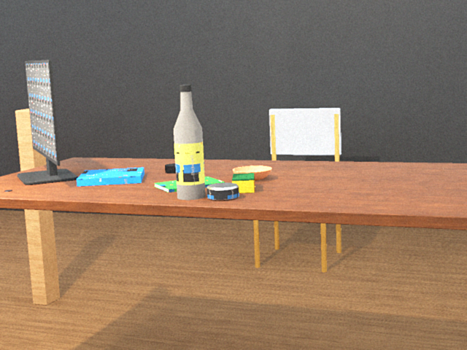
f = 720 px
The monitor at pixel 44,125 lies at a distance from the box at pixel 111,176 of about 0.3 m.
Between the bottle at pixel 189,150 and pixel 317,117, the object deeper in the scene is pixel 317,117.
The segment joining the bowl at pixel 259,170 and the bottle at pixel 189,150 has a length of 0.4 m.
